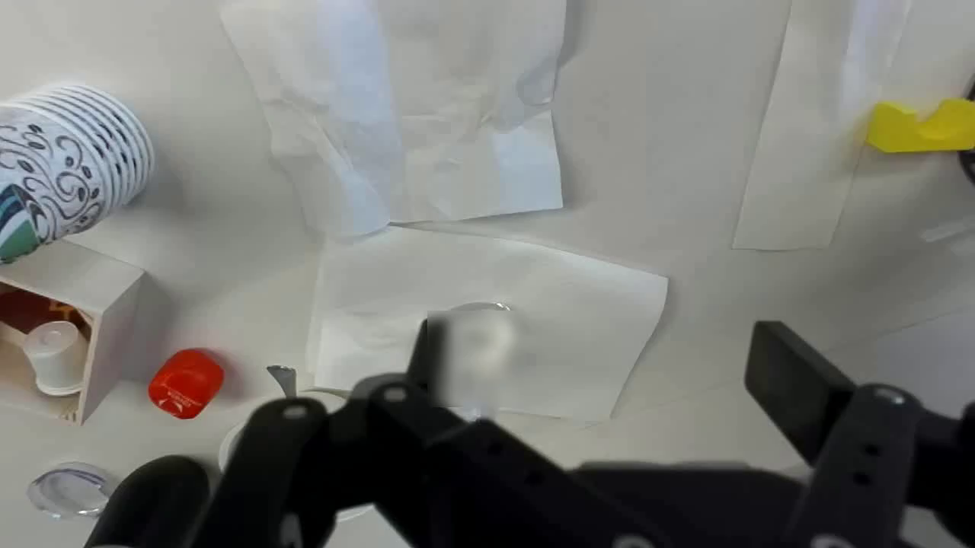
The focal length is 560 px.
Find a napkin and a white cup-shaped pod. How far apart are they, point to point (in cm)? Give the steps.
Napkin: at (404, 86), depth ≈ 38.2 cm
White cup-shaped pod: at (55, 345), depth ≈ 44.5 cm
Gap across the image ≈ 34.1 cm
Depth gap = 44.5 − 38.2 = 6.3 cm
Distance = √(gap across the image² + depth gap²) = √(34.1² + 6.3²) = 34.7 cm
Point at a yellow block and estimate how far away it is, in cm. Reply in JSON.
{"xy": [902, 134], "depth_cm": 38.4}
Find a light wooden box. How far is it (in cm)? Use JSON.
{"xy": [65, 272], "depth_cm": 42.3}
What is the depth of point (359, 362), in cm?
50.5
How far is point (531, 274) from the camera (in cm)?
46.6
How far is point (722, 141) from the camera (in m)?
0.413
